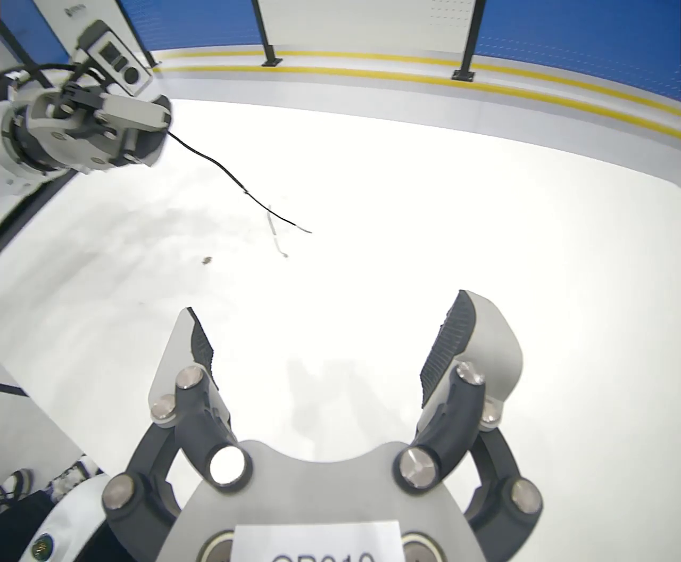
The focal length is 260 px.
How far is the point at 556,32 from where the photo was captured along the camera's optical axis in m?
1.12

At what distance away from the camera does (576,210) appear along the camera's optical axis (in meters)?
0.30

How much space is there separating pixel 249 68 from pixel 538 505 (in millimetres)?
2547

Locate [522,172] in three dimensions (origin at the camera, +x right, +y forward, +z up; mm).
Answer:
(265, 338, 156)

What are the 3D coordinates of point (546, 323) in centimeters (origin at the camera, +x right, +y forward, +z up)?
(20.9, 24.1, -3.7)

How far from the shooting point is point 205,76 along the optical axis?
191.5 centimetres

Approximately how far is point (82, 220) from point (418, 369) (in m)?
0.54

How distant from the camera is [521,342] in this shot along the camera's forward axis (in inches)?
9.31

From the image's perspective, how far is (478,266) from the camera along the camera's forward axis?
0.28m

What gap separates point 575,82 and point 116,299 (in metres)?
2.31

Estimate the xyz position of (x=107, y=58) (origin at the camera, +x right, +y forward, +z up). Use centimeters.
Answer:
(-22.4, 23.3, 23.1)

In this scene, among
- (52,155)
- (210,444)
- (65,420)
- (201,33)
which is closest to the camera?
(210,444)

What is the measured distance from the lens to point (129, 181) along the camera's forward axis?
0.43 meters

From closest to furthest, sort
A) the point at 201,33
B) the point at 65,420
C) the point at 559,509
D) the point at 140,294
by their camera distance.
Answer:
1. the point at 559,509
2. the point at 65,420
3. the point at 140,294
4. the point at 201,33

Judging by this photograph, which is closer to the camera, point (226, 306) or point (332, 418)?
point (332, 418)

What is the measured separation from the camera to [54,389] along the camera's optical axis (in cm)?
27.0

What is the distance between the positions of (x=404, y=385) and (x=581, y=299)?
0.674ft

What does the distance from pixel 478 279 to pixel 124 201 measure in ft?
1.75

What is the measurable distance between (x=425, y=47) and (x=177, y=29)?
1.83 meters

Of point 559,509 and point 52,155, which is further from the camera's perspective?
point 52,155

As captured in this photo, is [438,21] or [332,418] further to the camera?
[438,21]

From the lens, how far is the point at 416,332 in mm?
254

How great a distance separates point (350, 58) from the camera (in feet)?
5.41
